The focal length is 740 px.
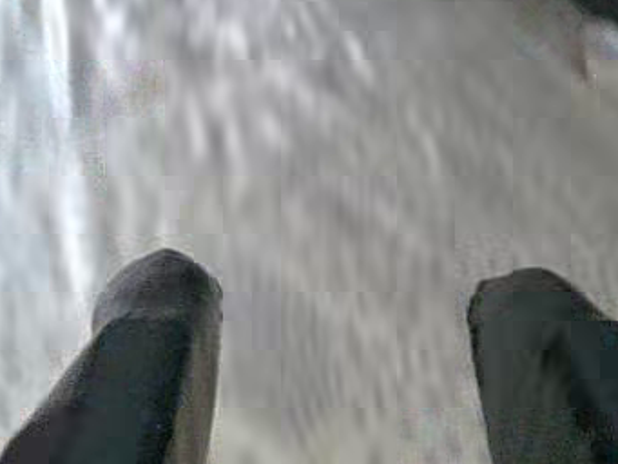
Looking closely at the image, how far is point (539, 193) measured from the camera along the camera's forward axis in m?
0.596

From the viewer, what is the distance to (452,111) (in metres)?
0.664

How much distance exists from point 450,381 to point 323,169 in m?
0.173

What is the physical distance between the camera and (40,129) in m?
0.375

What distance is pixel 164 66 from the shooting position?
0.493 meters

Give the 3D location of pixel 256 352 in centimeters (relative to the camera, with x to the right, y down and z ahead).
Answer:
(-2.3, 5.1, 31.2)

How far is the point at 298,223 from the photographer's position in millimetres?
409

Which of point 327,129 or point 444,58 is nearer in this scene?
point 327,129

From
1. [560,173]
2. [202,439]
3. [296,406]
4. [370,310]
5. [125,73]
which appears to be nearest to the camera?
[202,439]

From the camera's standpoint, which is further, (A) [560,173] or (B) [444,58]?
(B) [444,58]

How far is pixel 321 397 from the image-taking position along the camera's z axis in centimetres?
30.8

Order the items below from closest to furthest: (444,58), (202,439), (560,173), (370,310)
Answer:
(202,439)
(370,310)
(560,173)
(444,58)

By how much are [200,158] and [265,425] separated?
0.183 meters

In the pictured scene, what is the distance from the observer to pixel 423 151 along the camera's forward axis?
1.841 feet

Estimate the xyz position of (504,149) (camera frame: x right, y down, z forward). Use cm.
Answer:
(16.6, -6.9, 64.0)

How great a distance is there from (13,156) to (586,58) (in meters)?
0.845

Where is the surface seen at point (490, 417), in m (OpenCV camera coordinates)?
(0.023, 0.024, 0.095)

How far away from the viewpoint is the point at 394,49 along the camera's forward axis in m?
0.734

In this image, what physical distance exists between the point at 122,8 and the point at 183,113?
137 mm

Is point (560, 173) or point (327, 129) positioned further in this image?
point (560, 173)

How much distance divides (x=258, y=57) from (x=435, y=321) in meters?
0.279

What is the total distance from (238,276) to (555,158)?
42.6 cm

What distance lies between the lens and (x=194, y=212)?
375 mm
